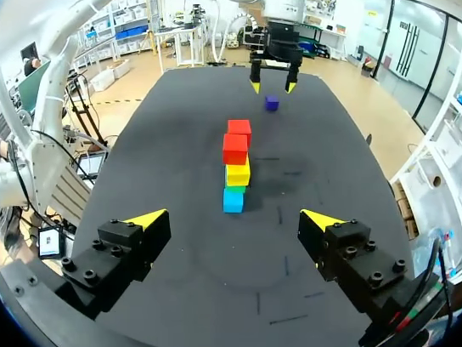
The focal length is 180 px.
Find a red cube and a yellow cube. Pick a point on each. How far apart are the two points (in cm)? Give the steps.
Red cube: pixel (233, 147), depth ≈ 22.5 cm
Yellow cube: pixel (238, 174), depth ≈ 23.5 cm
Gap in the image plane ≈ 3.6 cm
Depth gap = 23.5 − 22.5 = 1.0 cm
Straight-line distance = √(gap in the image plane² + depth gap²) = √(3.6² + 1.0²) = 3.7 cm
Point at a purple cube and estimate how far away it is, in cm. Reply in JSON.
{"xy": [272, 100], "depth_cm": 47.6}
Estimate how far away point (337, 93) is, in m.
2.358
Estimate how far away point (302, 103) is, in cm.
53.3
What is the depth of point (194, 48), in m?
2.558
